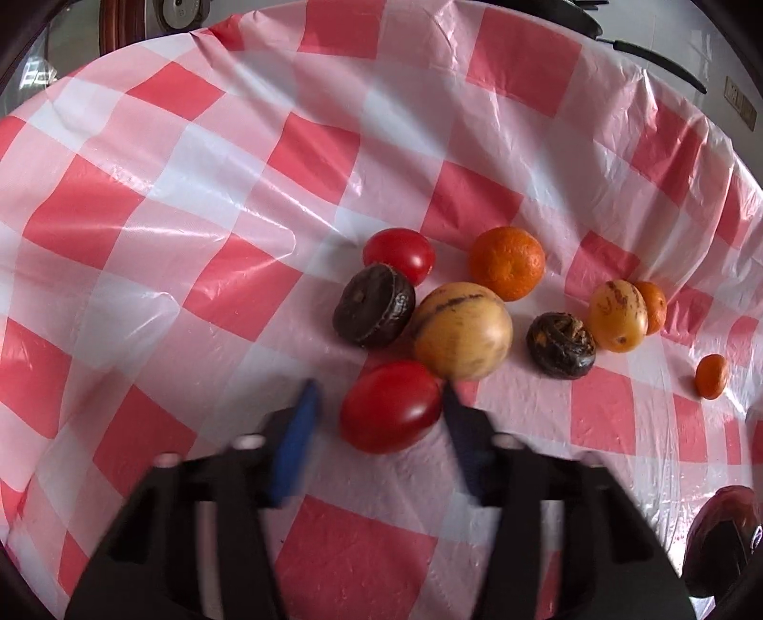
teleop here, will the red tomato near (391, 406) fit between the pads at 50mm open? Yes.
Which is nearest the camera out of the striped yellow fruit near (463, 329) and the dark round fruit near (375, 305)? That's the striped yellow fruit.
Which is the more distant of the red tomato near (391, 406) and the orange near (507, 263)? The orange is further.
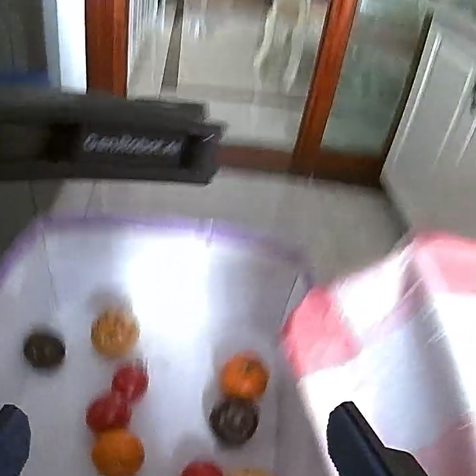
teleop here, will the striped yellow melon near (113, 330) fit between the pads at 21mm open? No.
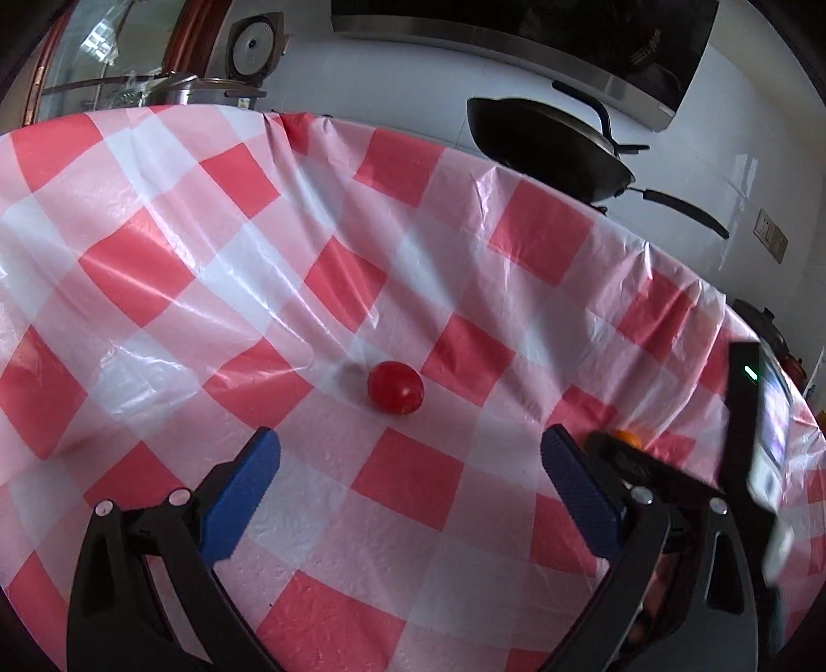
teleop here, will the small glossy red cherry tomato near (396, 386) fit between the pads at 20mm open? No.
